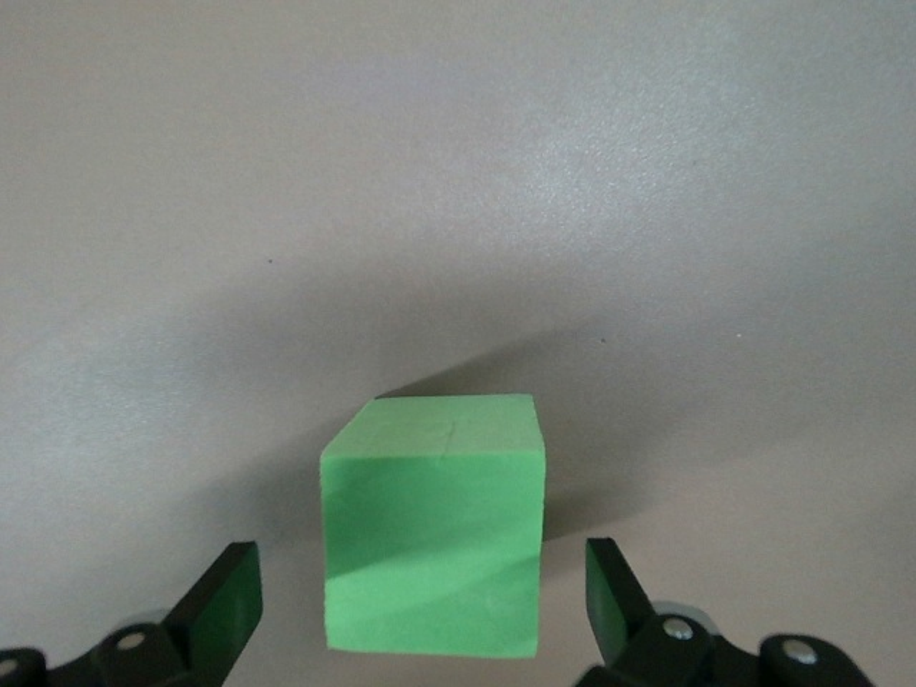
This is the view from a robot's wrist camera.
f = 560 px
[request] to get to the green block @ (431, 480), which way does the gripper go and how far on each axis
A: right: 0.00 metres, up: 0.03 metres, back: 0.02 metres
B: right: 0.00 metres, down: 0.03 metres, back: 0.02 metres
[reply] A
